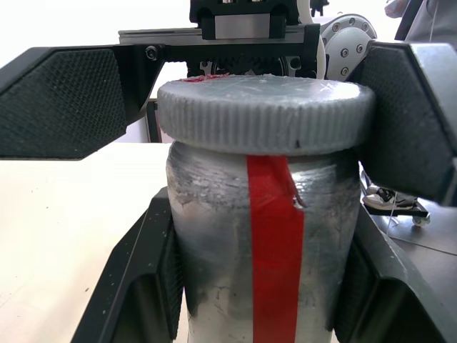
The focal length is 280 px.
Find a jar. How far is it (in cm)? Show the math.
Pixel: (260, 251)
Edge pixels: (171, 209), (358, 209)
Size in the image = 358 - 171 = 187 px
True size ≈ 4.2 cm
Distance = focal length * true size / size in the image = 280 * 4.2 / 187 = 6.3 cm
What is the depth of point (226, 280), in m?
0.06
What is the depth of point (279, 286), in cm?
6.0
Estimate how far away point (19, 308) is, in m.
0.26
